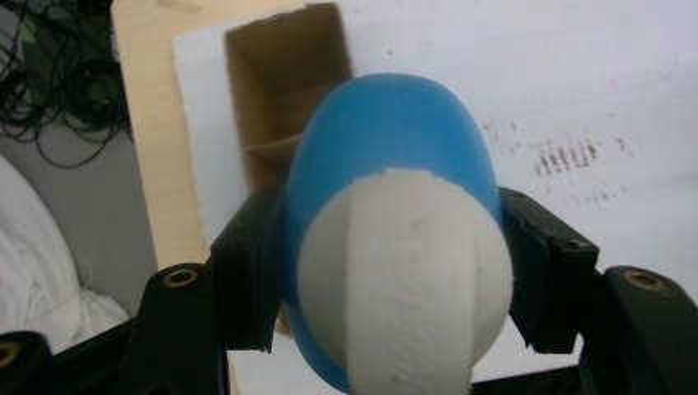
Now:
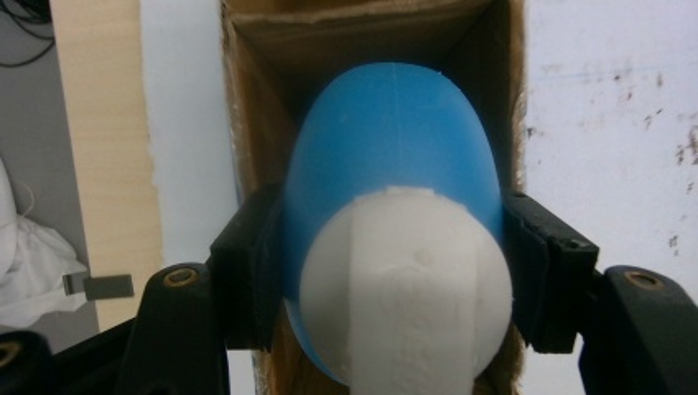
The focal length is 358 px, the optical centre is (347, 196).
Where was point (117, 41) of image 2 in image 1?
[174, 149]
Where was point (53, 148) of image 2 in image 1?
[106, 228]
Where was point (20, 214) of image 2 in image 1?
[82, 287]
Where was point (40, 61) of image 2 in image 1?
[94, 161]
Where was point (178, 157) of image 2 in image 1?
[217, 215]
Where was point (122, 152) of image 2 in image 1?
[181, 217]
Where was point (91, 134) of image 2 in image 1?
[161, 208]
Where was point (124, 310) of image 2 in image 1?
hidden
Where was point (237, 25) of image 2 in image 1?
[248, 149]
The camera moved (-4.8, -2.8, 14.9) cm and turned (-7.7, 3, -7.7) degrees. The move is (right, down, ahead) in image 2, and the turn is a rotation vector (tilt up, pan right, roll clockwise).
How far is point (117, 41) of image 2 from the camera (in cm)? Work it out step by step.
Match in image 1: (174, 149)
Lens distortion: small
Without the rotation = (174, 149) rotated by (7.7, -3, 7.7) degrees = (156, 71)
Parallax in x = 156 − 117 = 39 px
Pixels from centre = 156 − 347 = -191 px
Depth = (focal length × move right − pixels from centre × move ahead) ÷ parallax = (358 × (-4.8) − (-191) × 14.9) ÷ 39 = (-1718.4 − (-2845.9)) ÷ 39 = 1127.5 ÷ 39 = 28.9 cm
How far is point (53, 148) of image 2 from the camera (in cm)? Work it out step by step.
Match in image 1: (106, 228)
Lens distortion: small
Without the rotation = (106, 228) rotated by (7.7, -3, 7.7) degrees = (78, 145)
Parallax in x = 78 − 53 = 25 px
Pixels from centre = 78 − 347 = -269 px
Depth = (focal length × move right − pixels from centre × move ahead) ÷ parallax = (358 × (-4.8) − (-269) × 14.9) ÷ 25 = (-1718.4 − (-4008.1)) ÷ 25 = 2289.7 ÷ 25 = 91.6 cm
